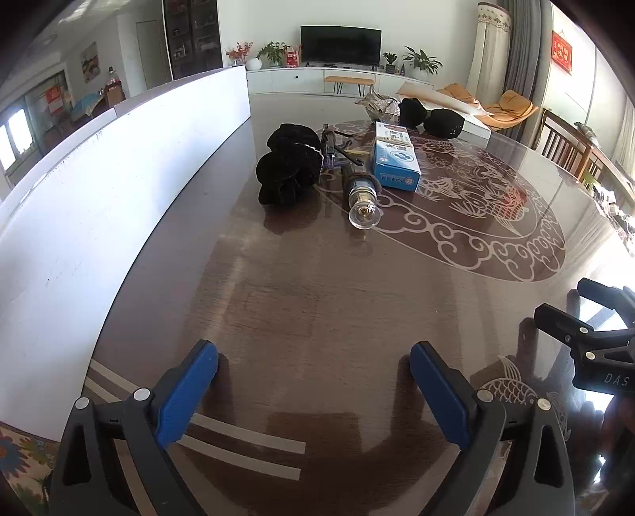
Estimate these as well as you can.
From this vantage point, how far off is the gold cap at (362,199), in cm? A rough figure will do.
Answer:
approximately 16 cm
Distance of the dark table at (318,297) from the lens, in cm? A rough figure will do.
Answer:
approximately 14 cm
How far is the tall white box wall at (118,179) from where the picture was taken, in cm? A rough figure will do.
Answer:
approximately 12 cm
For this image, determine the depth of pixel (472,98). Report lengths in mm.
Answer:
approximately 1189 mm
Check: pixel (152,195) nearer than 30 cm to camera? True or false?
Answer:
true
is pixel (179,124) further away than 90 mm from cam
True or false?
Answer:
true
